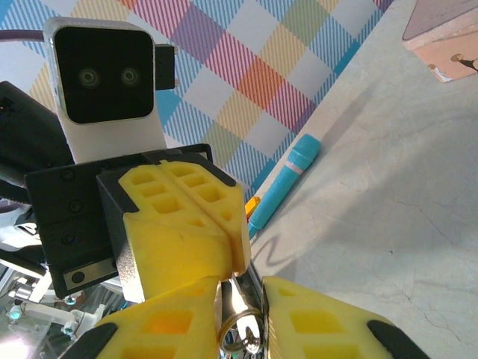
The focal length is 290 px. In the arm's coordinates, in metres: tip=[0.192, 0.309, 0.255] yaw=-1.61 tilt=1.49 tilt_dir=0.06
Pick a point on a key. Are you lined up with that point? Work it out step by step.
Key: pixel (242, 301)
Going straight down, the gripper lands at: (240, 291)
Offset right in the picture ≈ -0.004 m
Offset up in the picture ≈ 0.000 m
Picture right, in the arm's axes = (cos(yaw), sin(yaw)) = (cos(-1.61), sin(-1.61)) = (-0.039, -0.999)
Picture up, in the arm's axes = (-sin(yaw), cos(yaw)) = (0.999, -0.039)
Move = offset right × picture right + offset up × picture up = -0.004 × (-0.039, -0.999) + 0.000 × (0.999, -0.039) = (0.000, 0.004) m
New position = tip + move = (0.192, 0.309) + (0.000, 0.004) = (0.192, 0.313) m
Length of the move = √(0.000² + 0.004²) = 0.004 m
Lined up (within 0.02 m)? 0.004 < 0.02, so yes
